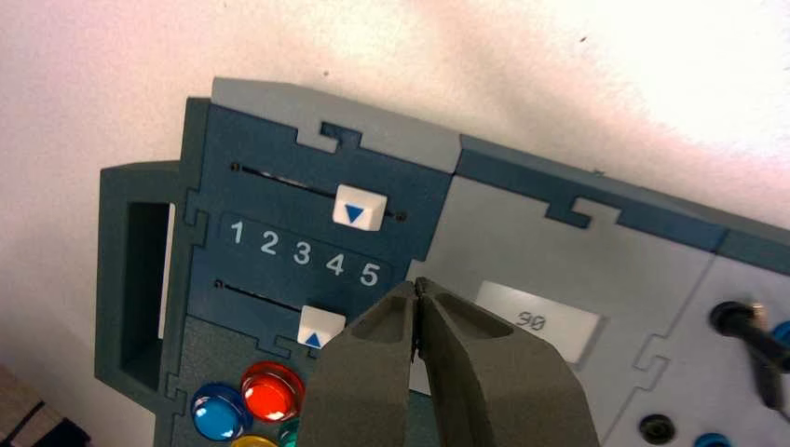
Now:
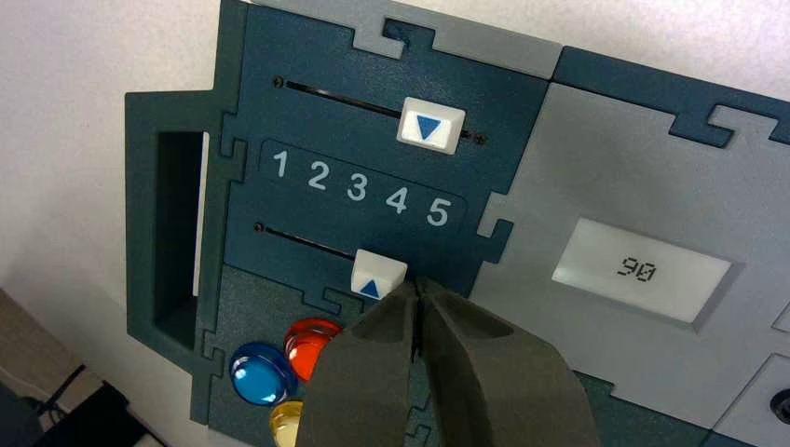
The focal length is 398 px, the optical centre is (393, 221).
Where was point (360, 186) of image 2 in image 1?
[305, 252]
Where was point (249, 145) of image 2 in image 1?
[210, 216]
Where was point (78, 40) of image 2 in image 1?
[54, 99]
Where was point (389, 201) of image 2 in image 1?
[329, 265]
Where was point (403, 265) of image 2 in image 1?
[342, 318]
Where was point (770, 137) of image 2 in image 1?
[618, 222]
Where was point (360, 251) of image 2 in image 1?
[305, 307]
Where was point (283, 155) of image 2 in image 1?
[239, 225]
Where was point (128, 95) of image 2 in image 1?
[103, 170]
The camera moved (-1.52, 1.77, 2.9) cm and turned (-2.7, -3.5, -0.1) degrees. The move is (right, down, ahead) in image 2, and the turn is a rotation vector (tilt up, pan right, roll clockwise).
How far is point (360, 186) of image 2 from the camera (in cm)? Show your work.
Same point in image 1: (305, 252)
Lens distortion: small
With the camera's turn undone = (305, 252) rotated by (2.7, 3.5, 0.1) degrees = (330, 233)
Parallax in y = 233 - 186 = 47 px
Pixels from centre = 233 - 221 = 12 px
Depth = (focal length · move down - pixels from centre · move ahead) / parallax = (398 · 1.77 - 12 · 2.9) / 47 = (704.46 - 34.8) / 47 = 669.66 / 47 = 14.2 cm
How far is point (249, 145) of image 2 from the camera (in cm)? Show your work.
Same point in image 1: (210, 216)
Lens distortion: small
With the camera's turn undone = (210, 216) rotated by (2.7, 3.5, 0.1) degrees = (238, 197)
Parallax in y = 197 - 145 = 52 px
Pixels from centre = 197 - 221 = -24 px
Depth = (focal length · move down - pixels from centre · move ahead) / parallax = (398 · 1.77 - (-24) · 2.9) / 52 = (704.46 - (-69.6)) / 52 = 774.06 / 52 = 14.9 cm
